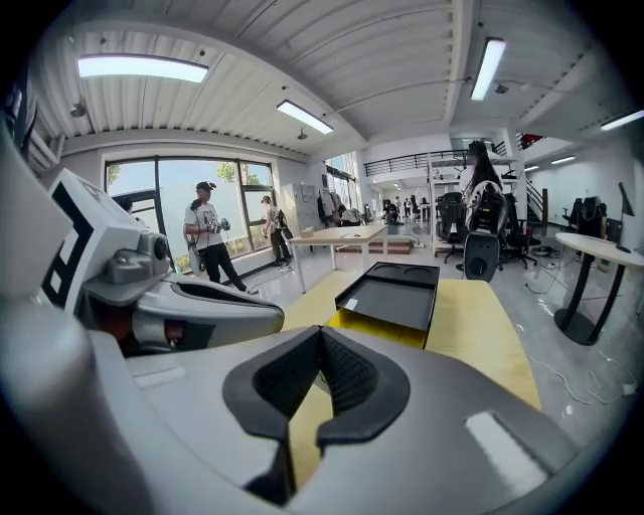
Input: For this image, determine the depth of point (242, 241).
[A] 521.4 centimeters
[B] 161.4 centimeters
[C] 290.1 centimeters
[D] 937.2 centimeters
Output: [A] 521.4 centimeters
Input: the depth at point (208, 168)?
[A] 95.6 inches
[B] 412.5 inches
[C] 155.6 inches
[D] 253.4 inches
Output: [C] 155.6 inches
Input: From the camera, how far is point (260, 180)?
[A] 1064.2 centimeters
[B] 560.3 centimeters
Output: [B] 560.3 centimeters
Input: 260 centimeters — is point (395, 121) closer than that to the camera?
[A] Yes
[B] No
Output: [B] No
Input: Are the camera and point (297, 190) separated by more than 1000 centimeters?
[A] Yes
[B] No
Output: [B] No
